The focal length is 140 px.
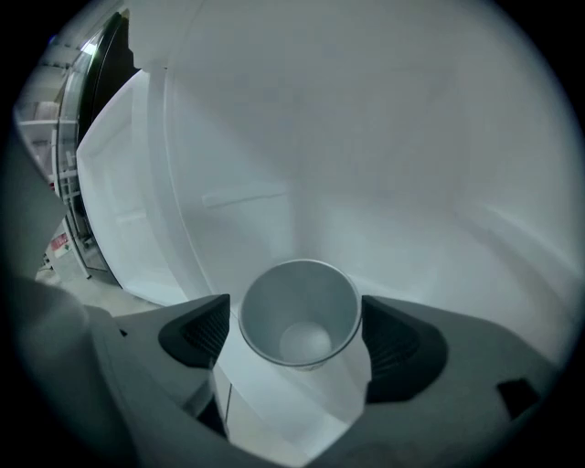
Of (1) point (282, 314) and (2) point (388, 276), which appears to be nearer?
(1) point (282, 314)

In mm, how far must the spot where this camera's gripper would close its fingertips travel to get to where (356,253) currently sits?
127

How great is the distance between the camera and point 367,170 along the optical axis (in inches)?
5.54

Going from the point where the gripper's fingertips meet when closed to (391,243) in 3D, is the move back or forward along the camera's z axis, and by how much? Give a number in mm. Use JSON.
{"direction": "forward", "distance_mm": 47}

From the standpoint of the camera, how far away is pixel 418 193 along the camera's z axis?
116 millimetres

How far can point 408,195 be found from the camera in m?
0.124

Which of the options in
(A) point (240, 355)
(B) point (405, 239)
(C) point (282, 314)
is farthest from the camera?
(B) point (405, 239)

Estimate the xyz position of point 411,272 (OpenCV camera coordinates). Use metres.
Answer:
(0.157, 0.053, 0.145)

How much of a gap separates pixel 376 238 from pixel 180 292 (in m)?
0.295

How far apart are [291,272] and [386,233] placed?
0.439ft

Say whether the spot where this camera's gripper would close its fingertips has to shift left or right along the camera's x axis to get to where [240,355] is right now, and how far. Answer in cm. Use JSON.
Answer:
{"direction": "left", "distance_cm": 5.4}

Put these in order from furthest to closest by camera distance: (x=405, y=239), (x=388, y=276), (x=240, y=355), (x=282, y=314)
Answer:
(x=388, y=276) > (x=405, y=239) > (x=240, y=355) > (x=282, y=314)

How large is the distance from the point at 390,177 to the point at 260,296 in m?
0.176

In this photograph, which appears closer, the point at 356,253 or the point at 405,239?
the point at 405,239

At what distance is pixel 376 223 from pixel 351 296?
0.116 meters

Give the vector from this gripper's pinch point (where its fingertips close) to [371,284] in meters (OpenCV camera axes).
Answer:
(0.122, 0.024, 0.074)

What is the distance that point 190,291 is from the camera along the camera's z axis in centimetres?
14.6

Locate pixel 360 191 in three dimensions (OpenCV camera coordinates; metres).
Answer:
(0.081, -0.050, 0.154)

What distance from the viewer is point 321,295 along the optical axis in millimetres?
98

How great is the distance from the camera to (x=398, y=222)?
14.1 centimetres

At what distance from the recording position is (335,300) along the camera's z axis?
9.1cm

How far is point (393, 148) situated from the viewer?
115 mm

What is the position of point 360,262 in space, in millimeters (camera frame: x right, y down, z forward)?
(97, 44, 185)

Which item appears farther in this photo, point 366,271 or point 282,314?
point 366,271

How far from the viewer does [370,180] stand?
144 millimetres

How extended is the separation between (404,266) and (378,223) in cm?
6.9

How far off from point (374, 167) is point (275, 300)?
170 mm
